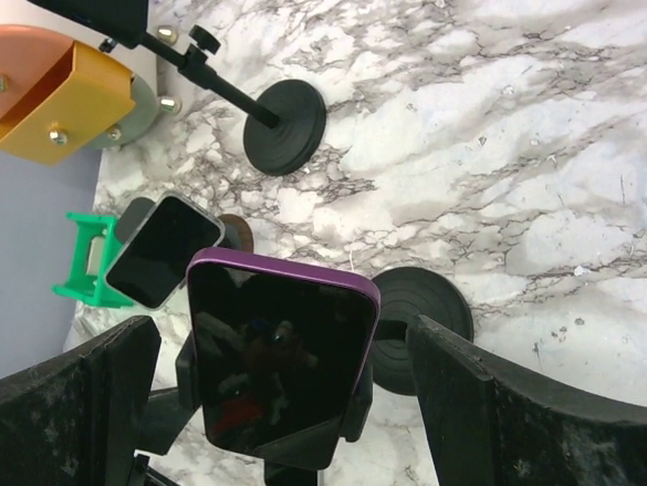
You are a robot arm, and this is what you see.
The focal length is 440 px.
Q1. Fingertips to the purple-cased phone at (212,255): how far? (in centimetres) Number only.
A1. 3.4

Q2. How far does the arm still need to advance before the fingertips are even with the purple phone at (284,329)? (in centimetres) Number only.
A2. 0.7

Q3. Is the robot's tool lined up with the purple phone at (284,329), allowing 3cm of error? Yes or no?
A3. Yes.

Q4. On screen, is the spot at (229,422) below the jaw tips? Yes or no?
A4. Yes.

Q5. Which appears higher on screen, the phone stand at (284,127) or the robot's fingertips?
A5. The phone stand at (284,127).

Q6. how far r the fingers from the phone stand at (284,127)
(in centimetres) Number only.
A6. 37.9

